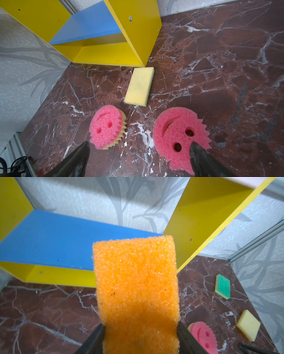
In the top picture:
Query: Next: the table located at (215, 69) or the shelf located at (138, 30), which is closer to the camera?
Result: table
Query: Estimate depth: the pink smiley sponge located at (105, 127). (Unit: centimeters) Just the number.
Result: 26.1
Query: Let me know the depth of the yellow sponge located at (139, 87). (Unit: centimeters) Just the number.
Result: 29.3
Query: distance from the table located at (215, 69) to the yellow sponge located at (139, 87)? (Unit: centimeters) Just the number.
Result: 19.6
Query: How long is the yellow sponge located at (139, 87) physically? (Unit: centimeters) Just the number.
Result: 11.5
